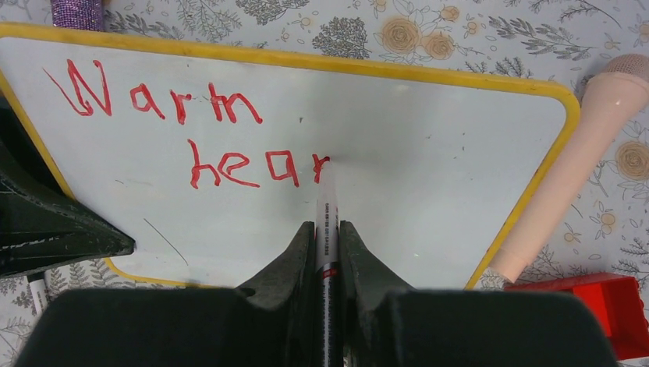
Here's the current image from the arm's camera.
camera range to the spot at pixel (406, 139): 179 millimetres.
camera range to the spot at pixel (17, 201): 206 millimetres.
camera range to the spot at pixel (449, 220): 213 millimetres.
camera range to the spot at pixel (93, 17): 328 millimetres.
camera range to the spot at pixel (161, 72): 167 millimetres.
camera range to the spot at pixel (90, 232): 238 millimetres.
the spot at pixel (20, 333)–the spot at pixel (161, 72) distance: 315 millimetres.
